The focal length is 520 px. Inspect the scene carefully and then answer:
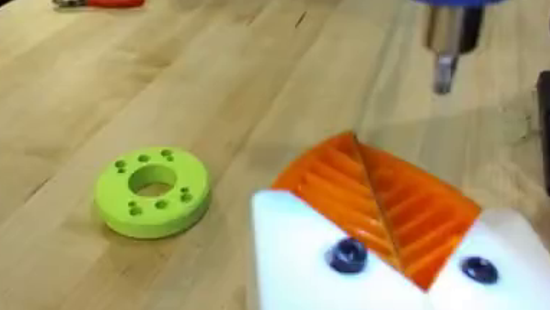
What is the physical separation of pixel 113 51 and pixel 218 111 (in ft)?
0.63

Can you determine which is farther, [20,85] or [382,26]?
[382,26]

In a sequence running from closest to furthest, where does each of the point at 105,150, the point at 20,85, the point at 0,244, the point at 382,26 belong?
the point at 0,244 < the point at 105,150 < the point at 20,85 < the point at 382,26

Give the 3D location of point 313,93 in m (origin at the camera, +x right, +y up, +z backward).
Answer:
(0.039, 0.064, -0.545)

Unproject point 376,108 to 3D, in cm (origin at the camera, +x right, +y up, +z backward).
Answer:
(9.8, 4.5, -52.2)

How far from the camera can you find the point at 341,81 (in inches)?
22.20

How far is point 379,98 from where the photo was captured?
536mm

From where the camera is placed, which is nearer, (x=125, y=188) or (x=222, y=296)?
(x=222, y=296)

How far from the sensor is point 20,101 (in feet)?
1.72

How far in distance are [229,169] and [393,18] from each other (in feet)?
1.20

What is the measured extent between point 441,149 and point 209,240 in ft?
0.73

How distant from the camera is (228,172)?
1.453 feet

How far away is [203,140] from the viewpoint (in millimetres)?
477

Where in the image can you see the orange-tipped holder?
(403, 244)

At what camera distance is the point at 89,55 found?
23.83 inches

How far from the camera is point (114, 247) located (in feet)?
1.23

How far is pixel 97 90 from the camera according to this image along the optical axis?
54.3cm

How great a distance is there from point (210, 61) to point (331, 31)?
165mm
